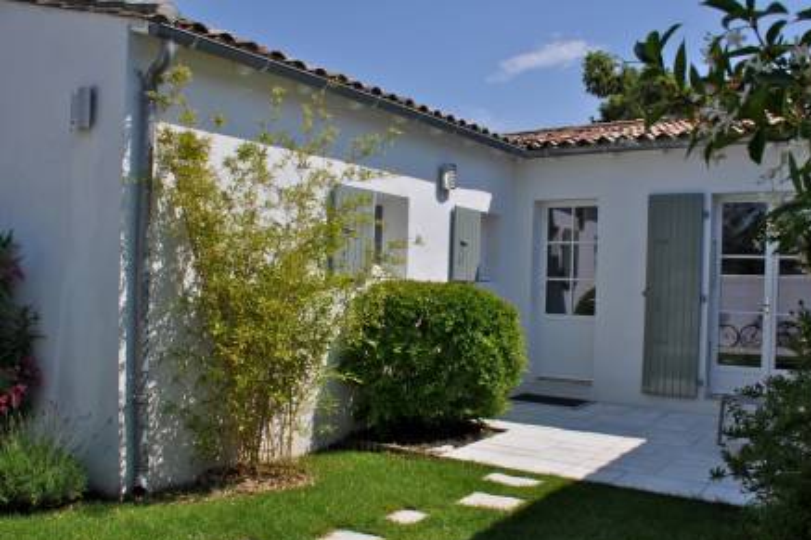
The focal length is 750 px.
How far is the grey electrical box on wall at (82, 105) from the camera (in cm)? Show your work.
Endpoints: (84, 85), (83, 131)
Actual size ≈ 33.1 cm
Apparent size = √((84 − 83)² + (131 − 85)²) = 46 px
Distance = focal length × actual size / apparent size = 750 × 33.1 / 46 = 539.7 cm
